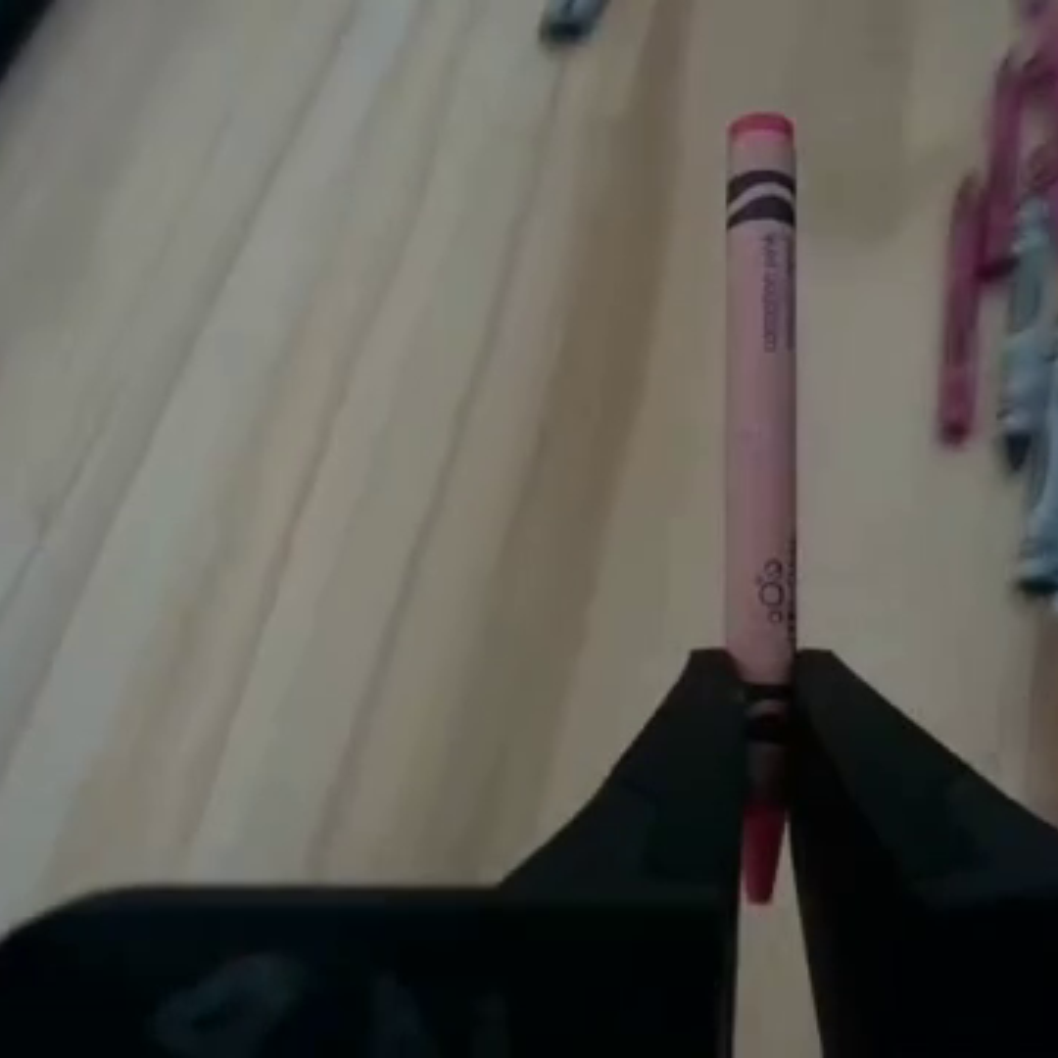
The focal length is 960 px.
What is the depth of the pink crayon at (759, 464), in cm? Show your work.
Actual size: about 8.8 cm
Opposite edges: (759, 116), (759, 903)
Size in pixels = 903 - 116 = 787 px
Depth = focal length * actual size / size in pixels = 960 * 8.8 / 787 = 10.7 cm
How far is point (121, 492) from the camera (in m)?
0.277
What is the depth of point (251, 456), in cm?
27.7
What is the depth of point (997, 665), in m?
0.227
